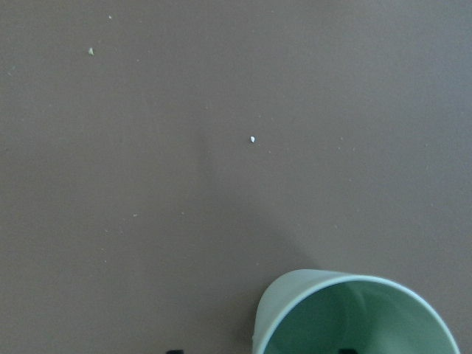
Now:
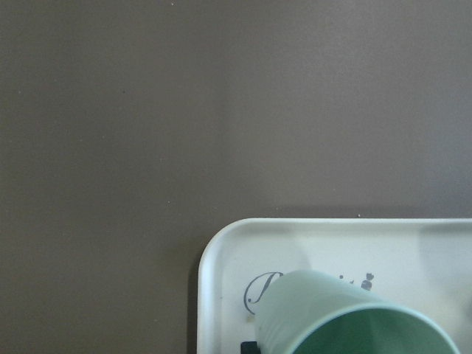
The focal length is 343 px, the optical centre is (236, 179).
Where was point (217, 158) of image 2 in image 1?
out of view
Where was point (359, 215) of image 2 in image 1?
out of view
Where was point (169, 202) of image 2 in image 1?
out of view
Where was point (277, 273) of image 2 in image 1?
out of view
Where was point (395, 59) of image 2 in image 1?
out of view
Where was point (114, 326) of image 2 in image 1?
out of view
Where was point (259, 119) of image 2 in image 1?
out of view
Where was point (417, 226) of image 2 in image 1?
out of view
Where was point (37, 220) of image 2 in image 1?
out of view
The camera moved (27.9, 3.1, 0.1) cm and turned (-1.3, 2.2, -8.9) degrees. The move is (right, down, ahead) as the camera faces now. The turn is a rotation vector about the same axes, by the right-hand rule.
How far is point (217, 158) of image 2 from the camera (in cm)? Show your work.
Same point in image 1: out of view, so can't triangulate
Depth ≈ 23.0 cm
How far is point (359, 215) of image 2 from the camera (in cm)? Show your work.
Same point in image 1: out of view, so can't triangulate
Depth ≈ 23.6 cm
